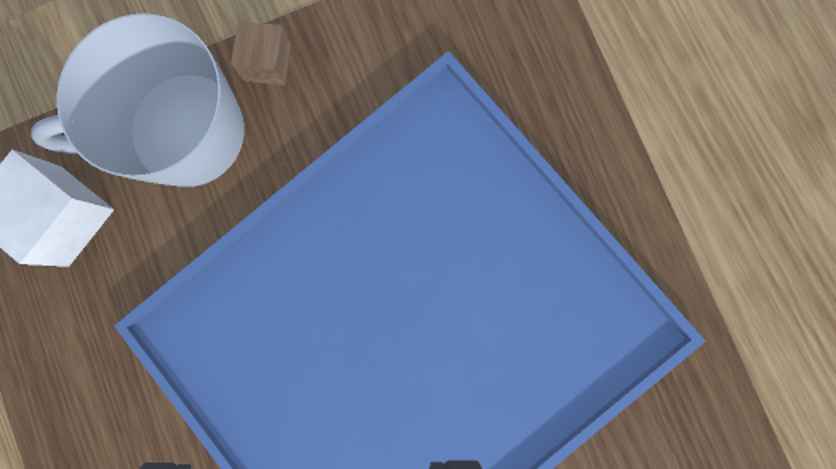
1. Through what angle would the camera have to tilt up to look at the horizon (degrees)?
85 degrees.
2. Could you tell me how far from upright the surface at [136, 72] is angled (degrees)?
7 degrees.
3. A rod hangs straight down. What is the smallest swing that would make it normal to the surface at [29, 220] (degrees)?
0 degrees.
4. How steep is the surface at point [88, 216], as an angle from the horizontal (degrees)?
90 degrees.
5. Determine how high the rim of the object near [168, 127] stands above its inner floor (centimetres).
7cm.
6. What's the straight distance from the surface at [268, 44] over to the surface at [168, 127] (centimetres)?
9cm.
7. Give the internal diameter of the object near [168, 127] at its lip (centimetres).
9cm.
